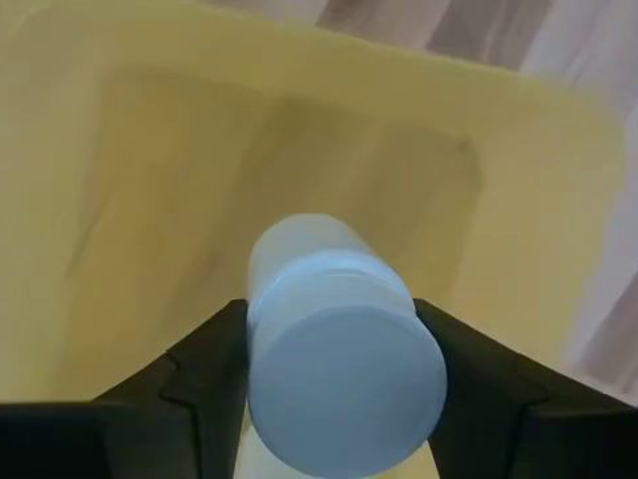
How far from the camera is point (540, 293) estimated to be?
0.199m

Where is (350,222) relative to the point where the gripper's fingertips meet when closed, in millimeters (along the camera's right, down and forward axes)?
(11, -26, 80)

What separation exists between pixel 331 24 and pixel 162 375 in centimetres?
15.9

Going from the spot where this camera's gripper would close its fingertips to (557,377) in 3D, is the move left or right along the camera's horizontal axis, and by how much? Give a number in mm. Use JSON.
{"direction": "right", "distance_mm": 34}

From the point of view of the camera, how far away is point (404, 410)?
79 mm

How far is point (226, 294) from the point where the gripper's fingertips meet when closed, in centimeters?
9.3

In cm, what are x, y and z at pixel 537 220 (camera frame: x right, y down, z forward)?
(9.5, -0.8, 19.4)

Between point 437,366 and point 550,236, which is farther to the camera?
point 550,236

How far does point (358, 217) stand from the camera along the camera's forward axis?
189 mm

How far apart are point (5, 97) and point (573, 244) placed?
25.4 cm

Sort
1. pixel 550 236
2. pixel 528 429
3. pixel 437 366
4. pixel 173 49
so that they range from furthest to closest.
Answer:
pixel 550 236 → pixel 173 49 → pixel 437 366 → pixel 528 429

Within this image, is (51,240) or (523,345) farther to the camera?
(523,345)

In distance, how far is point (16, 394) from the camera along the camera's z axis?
191 mm

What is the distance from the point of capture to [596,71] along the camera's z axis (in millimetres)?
187

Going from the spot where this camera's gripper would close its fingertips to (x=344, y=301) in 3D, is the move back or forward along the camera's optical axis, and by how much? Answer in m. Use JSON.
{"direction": "back", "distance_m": 0.033}

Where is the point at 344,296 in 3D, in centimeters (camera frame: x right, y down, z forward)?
(0.5, 1.0, 7.9)

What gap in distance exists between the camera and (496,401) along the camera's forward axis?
6.6 cm

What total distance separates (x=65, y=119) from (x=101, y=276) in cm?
6.9

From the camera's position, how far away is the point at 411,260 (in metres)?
0.193

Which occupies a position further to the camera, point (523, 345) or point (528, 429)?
point (523, 345)

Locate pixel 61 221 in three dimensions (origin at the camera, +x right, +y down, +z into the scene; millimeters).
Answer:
(-113, -8, 181)

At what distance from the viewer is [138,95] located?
0.176 m

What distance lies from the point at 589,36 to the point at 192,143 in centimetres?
17.1

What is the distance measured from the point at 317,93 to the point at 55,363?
0.170 m

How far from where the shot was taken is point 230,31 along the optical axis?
0.572ft

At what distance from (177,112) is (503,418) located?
0.536ft

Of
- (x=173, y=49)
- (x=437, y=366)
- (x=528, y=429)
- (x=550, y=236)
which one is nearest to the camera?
(x=528, y=429)
